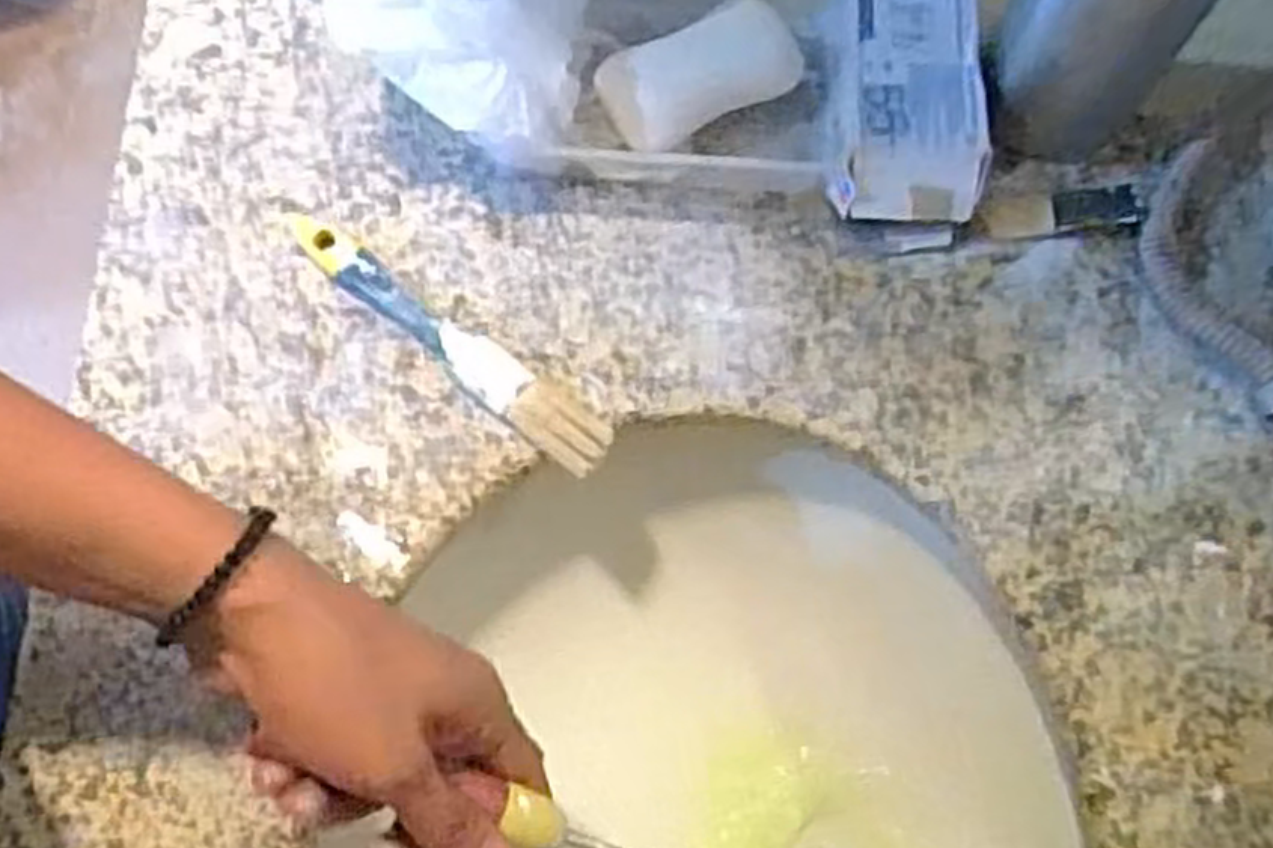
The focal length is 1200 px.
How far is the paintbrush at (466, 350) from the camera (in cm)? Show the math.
Edge pixels: (289, 212), (602, 460)
Actual size parallel to the image plane ≈ 17.5 cm
Size in pixels = √((602 − 289)² + (460 − 212)²) = 399 px
Distance = focal length × actual size ÷ size in pixels = 1200 × 17.5 ÷ 399 = 52.6 cm
